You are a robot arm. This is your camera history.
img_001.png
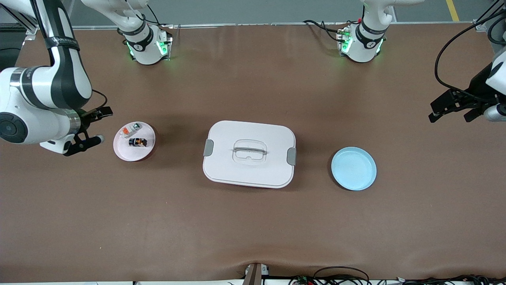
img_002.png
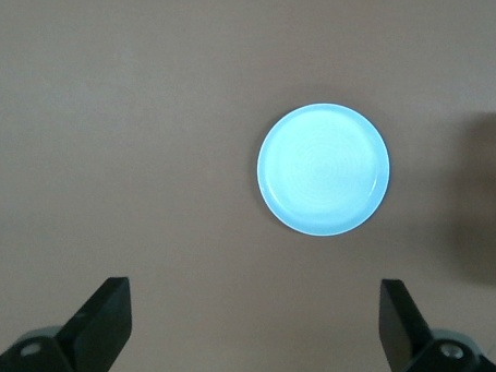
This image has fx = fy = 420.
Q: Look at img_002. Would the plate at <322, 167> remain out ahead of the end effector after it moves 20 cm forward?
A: Yes.
